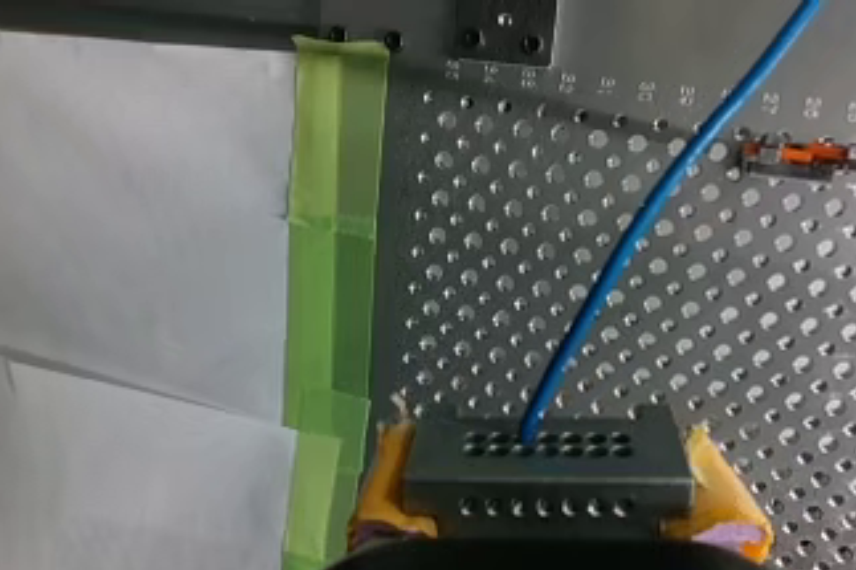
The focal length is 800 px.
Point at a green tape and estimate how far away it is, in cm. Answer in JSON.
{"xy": [343, 70], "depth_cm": 41.9}
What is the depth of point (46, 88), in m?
0.457
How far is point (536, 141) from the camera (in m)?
0.411
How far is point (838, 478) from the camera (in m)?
0.424
